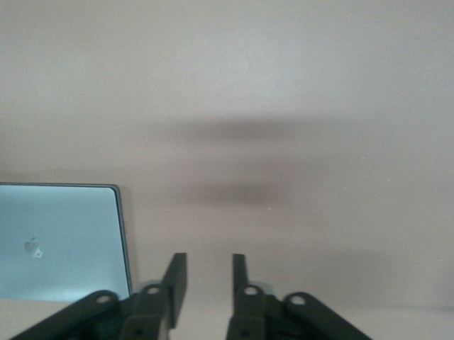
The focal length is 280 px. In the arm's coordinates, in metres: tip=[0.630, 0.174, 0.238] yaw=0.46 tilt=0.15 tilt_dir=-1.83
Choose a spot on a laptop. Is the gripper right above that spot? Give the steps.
Laptop: at (64, 242)
Where the gripper would land: (235, 174)
Error right in the picture ≈ -0.278 m
Error up in the picture ≈ -0.113 m
Picture right, in the arm's axes = (cos(yaw), sin(yaw)) = (cos(0.46), sin(0.46)) = (0.896, 0.444)
Picture up, in the arm's axes = (-sin(yaw), cos(yaw)) = (-0.444, 0.896)
Move = error right × picture right + error up × picture up = -0.278 × (0.896, 0.444) + (-0.113) × (-0.444, 0.896) = (-0.199, -0.225) m
Target = tip + move = (0.630, 0.174) + (-0.199, -0.225) = (0.431, -0.051) m
Distance to move = √((-0.199)² + (-0.225)²) = 0.300 m
Lined up (within 0.02 m)? 0.300 ≥ 0.02, so no
